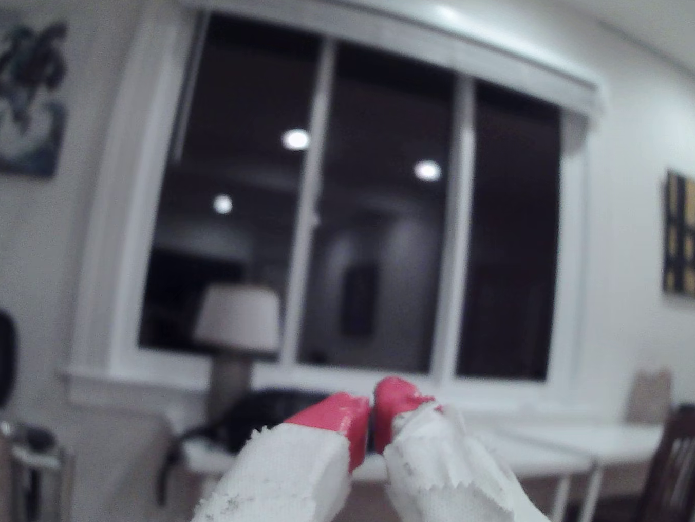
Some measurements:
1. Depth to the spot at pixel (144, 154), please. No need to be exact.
141 cm or so.
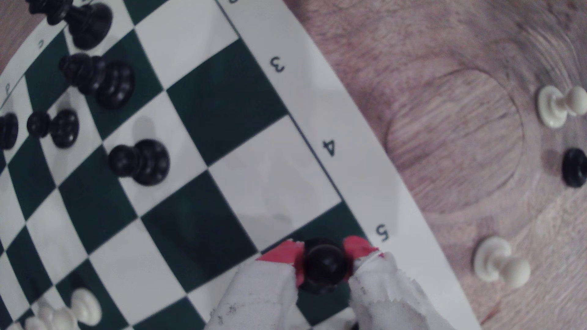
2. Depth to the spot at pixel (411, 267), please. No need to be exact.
13 cm or so.
